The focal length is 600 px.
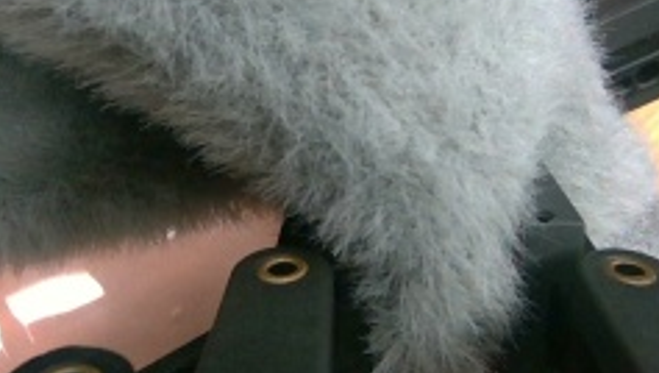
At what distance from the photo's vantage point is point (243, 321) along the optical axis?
6.5 centimetres

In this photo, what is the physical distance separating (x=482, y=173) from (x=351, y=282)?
0.022 metres

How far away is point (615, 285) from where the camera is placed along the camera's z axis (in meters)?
0.067

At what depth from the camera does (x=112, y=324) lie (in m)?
0.230

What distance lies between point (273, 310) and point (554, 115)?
0.170 feet

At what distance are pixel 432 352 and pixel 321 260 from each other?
0.019 m

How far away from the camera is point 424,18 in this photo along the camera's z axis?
7.6cm

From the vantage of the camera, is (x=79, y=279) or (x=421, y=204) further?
(x=79, y=279)

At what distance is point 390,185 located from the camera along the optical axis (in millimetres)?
74

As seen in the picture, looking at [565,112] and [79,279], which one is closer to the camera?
[565,112]

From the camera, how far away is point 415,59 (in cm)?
7.5

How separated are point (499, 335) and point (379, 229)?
22mm

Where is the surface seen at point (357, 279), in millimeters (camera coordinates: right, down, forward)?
(4, 12, 77)

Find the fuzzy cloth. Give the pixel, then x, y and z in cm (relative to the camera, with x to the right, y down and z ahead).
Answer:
(332, 32), at (0.0, -1.9, 7.3)

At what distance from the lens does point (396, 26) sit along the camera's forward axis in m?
0.075

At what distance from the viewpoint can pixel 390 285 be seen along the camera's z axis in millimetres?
76

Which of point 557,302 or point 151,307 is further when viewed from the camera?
point 151,307

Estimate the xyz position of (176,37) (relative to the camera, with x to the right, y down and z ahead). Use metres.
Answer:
(-0.018, -0.018, 0.072)
